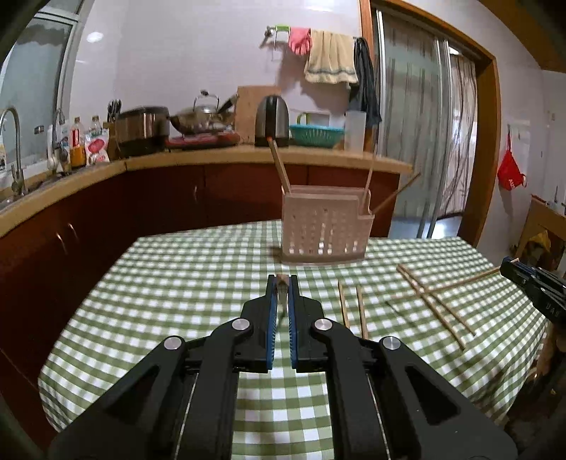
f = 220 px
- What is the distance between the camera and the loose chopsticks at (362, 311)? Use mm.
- Depth: 309 mm.
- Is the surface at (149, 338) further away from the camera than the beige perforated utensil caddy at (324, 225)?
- No.
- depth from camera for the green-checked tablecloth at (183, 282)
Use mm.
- Close to 360 mm.
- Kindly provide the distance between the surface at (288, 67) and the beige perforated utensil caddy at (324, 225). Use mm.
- Straight line: 1118 mm.
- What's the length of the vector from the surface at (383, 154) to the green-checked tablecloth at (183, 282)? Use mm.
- Looks like 1621 mm.
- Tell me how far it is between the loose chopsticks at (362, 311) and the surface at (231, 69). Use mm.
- About 1339 mm.
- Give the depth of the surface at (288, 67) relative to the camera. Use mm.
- I'd estimate 1016 mm.
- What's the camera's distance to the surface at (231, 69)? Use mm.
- I'd estimate 1004 mm.
